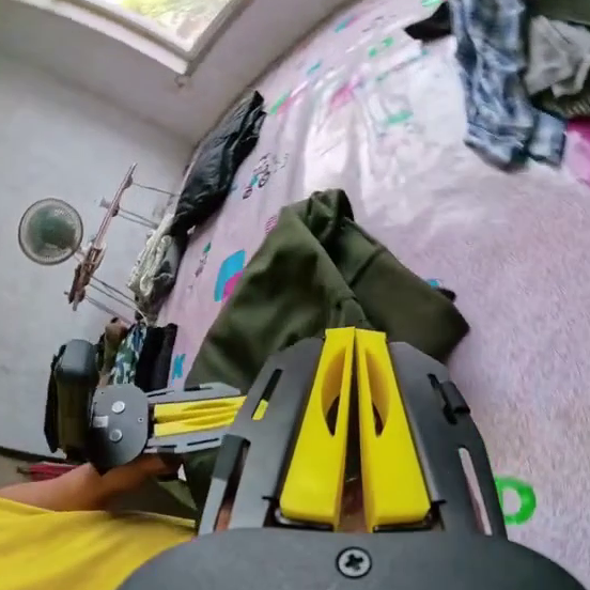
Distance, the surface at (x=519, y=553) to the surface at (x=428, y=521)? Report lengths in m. 0.022
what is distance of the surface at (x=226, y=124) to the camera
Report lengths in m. 1.279
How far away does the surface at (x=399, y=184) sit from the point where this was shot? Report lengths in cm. 41.0
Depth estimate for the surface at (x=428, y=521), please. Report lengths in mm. 49
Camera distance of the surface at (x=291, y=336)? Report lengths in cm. 30.1
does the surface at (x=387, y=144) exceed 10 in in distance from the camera Yep
